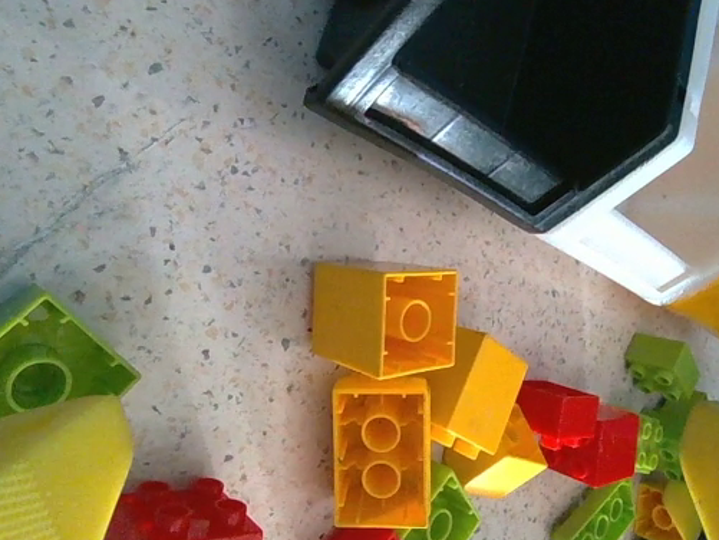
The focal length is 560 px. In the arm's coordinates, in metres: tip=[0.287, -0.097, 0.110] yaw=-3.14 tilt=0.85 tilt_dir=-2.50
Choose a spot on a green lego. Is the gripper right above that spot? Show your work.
Green lego: at (30, 359)
Going straight down, the gripper lands at: (182, 333)
Offset right in the image ≈ -0.042 m
Offset up in the image ≈ 0.002 m
Image right, in the arm's axes = (cos(yaw), sin(yaw)) = (cos(-3.14), sin(-3.14)) = (-1.000, -0.002)
Image up, in the arm's axes = (-sin(yaw), cos(yaw)) = (0.002, -1.000)
Move = offset right × image right + offset up × image up = -0.042 × (-1.000, -0.002) + 0.002 × (0.002, -1.000) = (0.042, -0.002) m
Goal = tip + move = (0.287, -0.097) + (0.042, -0.002) = (0.329, -0.099) m
Distance to move = √(0.042² + (-0.002)²) = 0.042 m
Lined up (within 0.02 m)? 0.042 ≥ 0.02, so no
